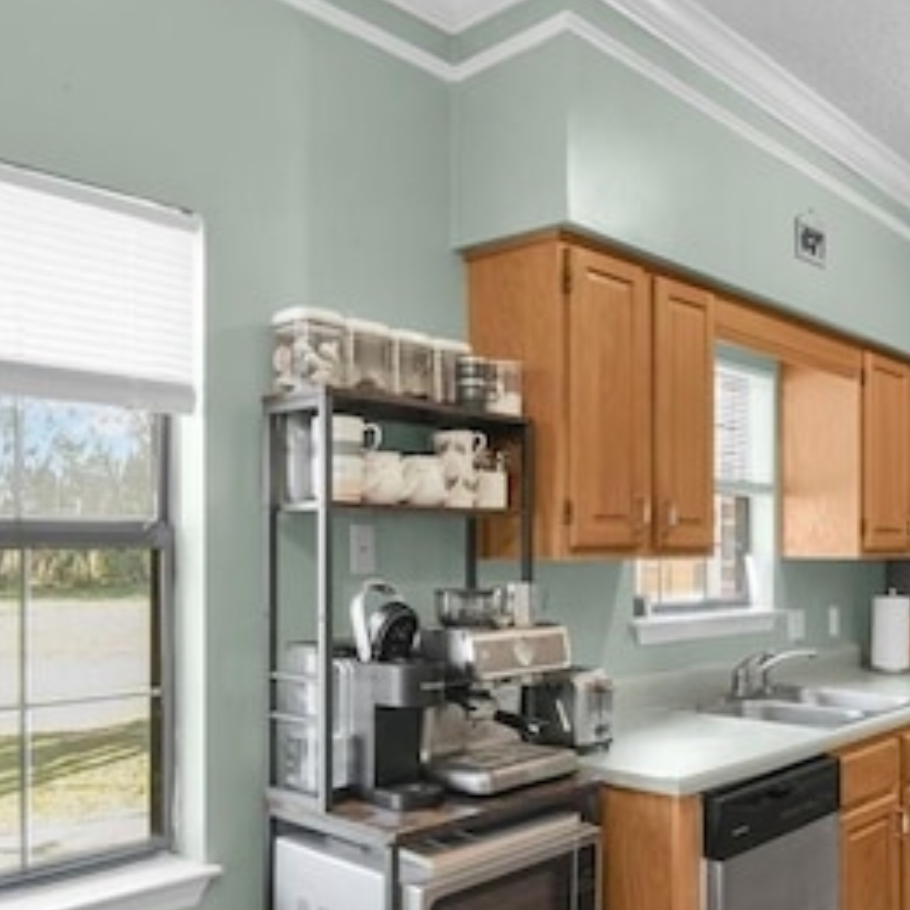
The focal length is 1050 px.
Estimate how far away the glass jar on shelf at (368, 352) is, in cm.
227.7
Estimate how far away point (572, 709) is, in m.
2.531
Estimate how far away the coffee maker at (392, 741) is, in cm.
215.0
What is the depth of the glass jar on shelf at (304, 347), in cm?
220.1
